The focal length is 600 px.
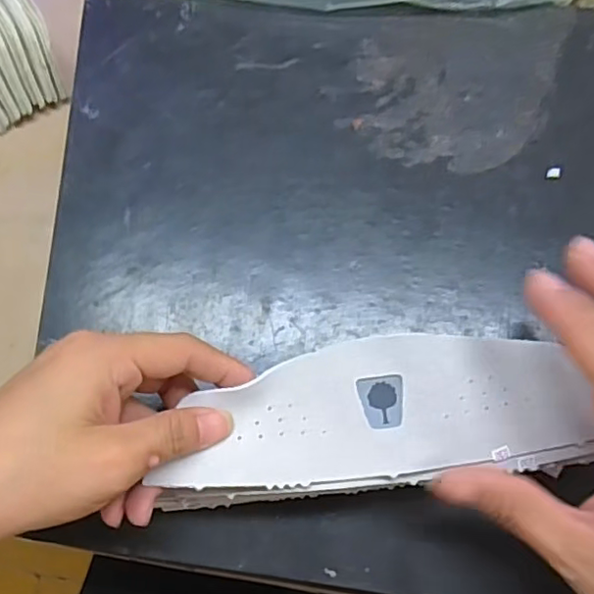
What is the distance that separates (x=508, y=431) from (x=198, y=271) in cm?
16.8

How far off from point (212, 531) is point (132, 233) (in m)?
0.16

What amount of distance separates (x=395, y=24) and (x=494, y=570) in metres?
0.28

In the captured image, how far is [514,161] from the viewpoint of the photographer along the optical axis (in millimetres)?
341

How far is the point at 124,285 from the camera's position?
1.028 ft

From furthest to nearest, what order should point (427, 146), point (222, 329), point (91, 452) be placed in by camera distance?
1. point (427, 146)
2. point (222, 329)
3. point (91, 452)

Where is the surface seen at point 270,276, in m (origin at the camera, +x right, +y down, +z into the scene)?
(-0.016, -0.008, 0.319)

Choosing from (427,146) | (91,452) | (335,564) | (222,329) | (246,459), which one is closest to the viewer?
(91,452)

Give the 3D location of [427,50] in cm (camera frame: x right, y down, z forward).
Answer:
(6.3, -12.1, 35.6)

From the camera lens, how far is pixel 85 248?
0.32m

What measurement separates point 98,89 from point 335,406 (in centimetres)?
22.5

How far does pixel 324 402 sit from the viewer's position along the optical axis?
0.834ft

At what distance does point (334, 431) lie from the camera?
0.25 m

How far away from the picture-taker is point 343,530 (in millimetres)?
281

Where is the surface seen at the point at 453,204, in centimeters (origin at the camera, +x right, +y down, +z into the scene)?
(7.6, -4.2, 33.3)

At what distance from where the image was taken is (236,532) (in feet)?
0.91

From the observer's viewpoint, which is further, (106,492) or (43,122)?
(43,122)

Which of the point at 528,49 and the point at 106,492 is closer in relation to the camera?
the point at 106,492

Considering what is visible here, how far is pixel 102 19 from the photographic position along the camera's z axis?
35.8 cm

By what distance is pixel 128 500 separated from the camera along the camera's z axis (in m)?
0.23

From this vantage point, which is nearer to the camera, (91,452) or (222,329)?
(91,452)

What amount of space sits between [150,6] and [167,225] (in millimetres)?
126

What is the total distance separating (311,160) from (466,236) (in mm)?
89
